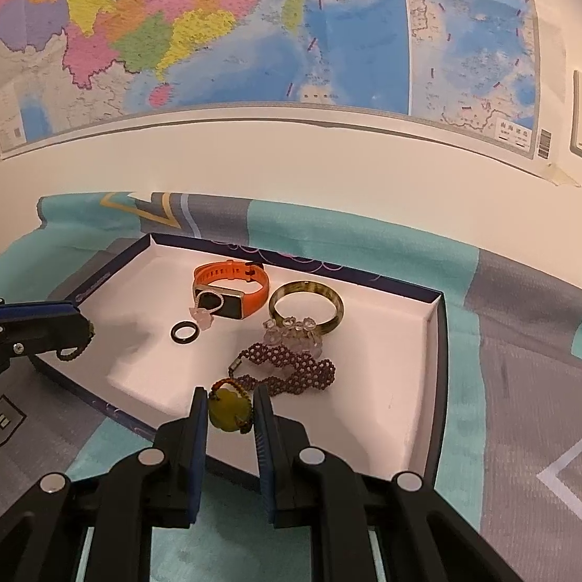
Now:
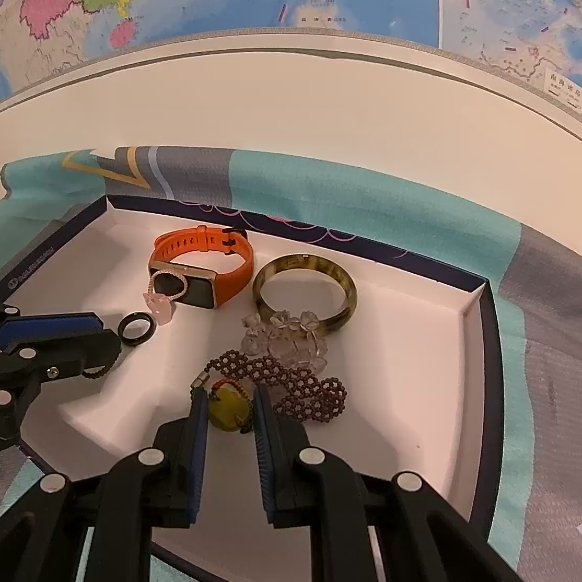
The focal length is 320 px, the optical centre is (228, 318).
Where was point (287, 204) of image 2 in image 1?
[293, 242]
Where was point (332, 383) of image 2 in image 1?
[325, 363]
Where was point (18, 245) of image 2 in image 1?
[69, 270]
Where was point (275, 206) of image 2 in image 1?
[284, 245]
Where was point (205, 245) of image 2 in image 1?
[232, 274]
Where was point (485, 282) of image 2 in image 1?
[440, 295]
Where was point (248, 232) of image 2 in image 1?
[265, 265]
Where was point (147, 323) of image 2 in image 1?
[192, 329]
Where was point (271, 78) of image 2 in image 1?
[281, 143]
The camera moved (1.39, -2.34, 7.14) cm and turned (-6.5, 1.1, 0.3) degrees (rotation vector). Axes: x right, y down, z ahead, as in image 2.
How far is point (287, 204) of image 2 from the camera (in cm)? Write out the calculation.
Same point in image 1: (293, 242)
Lens distortion: too large to triangulate
Estimated depth ≈ 25.6 cm
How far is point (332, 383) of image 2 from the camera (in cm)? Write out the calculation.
Same point in image 1: (325, 363)
Lens distortion: small
Corrected for the turn = (325, 363) rotated by (6.5, -1.1, -0.3) degrees = (318, 326)
Shift in y = 326 - 383 = -57 px
Pixels from centre = 326 - 318 = 8 px
Depth = (focal length · move down - pixels from centre · move ahead) / shift = (320 · (-2.34) - 8 · 7.14) / (-57) = (-748.8 - 57.12) / (-57) = -805.92 / (-57) = 14.1 cm
